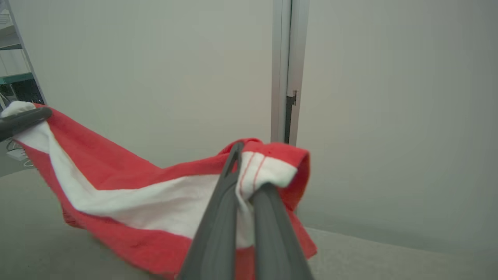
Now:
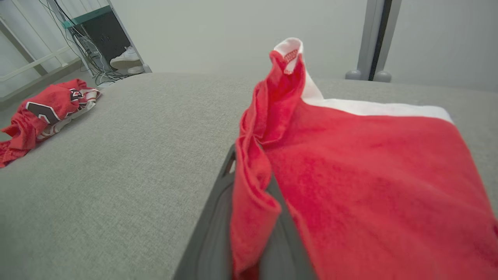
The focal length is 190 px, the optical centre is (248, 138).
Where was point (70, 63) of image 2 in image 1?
out of view
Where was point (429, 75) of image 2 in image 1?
[321, 188]
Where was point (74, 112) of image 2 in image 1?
out of view
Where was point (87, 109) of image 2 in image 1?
out of view
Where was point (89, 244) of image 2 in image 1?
out of view
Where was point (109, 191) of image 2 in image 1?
out of view
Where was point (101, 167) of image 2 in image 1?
out of view
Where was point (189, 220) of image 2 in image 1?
out of view
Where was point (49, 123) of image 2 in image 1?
out of view
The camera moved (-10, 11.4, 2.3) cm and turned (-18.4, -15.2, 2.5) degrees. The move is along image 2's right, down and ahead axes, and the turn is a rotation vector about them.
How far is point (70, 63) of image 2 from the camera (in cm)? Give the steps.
Same point in image 1: out of view, so can't triangulate
Depth ≈ 217.4 cm
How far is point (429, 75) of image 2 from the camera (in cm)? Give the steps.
Same point in image 1: (321, 188)
Lens distortion: too large to triangulate
Depth ≈ 43.3 cm
